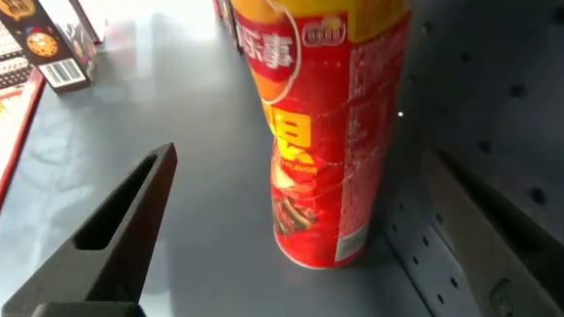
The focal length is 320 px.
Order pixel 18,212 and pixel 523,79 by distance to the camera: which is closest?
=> pixel 523,79
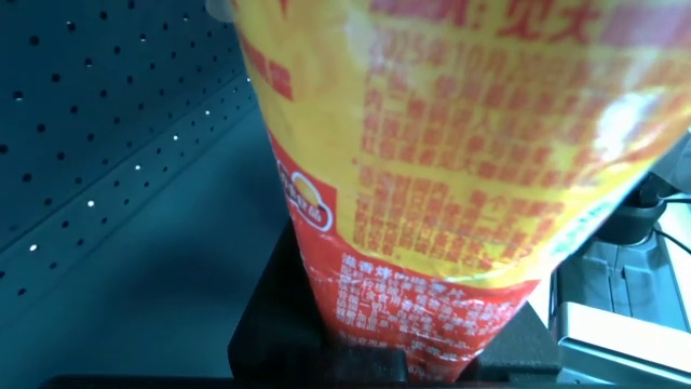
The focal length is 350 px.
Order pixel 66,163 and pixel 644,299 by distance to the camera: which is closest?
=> pixel 66,163
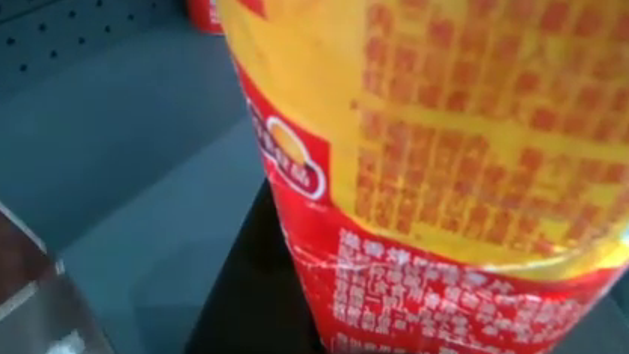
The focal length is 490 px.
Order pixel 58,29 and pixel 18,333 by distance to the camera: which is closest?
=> pixel 18,333
